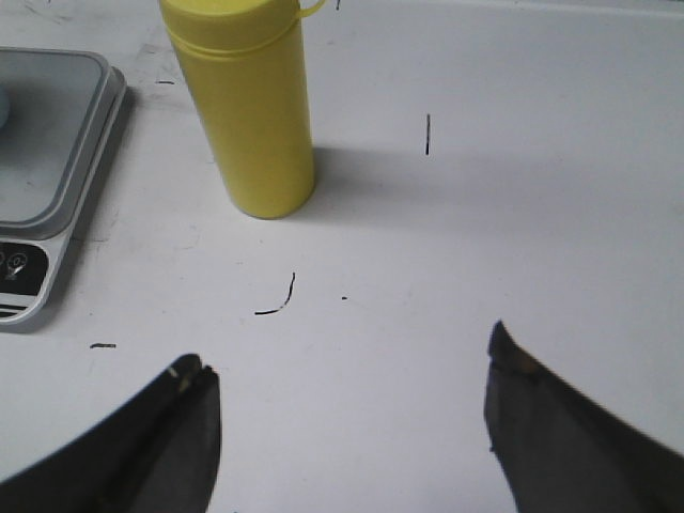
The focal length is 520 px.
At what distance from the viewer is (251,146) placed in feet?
0.97

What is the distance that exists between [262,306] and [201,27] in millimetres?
173

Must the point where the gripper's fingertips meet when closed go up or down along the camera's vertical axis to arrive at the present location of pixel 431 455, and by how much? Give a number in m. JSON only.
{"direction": "down", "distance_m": 0.086}

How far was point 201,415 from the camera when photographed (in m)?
0.10

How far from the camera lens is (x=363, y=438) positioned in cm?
29.9

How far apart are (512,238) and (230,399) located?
21.0 centimetres

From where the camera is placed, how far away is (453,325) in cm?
32.9

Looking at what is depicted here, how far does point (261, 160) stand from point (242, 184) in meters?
0.03

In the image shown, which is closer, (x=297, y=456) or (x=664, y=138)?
(x=297, y=456)

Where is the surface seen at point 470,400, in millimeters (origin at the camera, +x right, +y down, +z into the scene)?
(77, 91, 308)

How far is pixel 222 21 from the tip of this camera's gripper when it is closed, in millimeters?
170

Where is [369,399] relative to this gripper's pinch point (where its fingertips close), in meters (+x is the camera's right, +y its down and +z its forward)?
(0.015, 0.059, 0.192)

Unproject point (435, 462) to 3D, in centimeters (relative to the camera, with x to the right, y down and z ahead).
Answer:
(5.3, 12.0, 29.3)

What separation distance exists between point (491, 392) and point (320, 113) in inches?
12.95

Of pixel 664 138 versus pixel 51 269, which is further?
pixel 664 138

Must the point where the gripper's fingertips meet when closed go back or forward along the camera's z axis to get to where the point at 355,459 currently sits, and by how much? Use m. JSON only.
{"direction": "forward", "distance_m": 0.177}

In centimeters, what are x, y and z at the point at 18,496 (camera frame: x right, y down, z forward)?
(-3.9, 3.1, 6.5)

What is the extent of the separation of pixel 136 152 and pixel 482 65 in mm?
280

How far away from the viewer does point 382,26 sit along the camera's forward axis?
1.485 feet

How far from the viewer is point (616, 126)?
1.314ft

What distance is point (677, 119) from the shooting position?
403 millimetres

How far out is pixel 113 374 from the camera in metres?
0.32

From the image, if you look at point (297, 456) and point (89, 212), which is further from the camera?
point (89, 212)

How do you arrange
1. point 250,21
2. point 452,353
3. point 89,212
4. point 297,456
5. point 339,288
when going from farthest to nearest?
1. point 89,212
2. point 339,288
3. point 452,353
4. point 297,456
5. point 250,21

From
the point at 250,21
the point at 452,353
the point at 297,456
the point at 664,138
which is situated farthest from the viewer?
the point at 664,138

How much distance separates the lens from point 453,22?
0.45 meters

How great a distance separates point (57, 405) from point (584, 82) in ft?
1.43
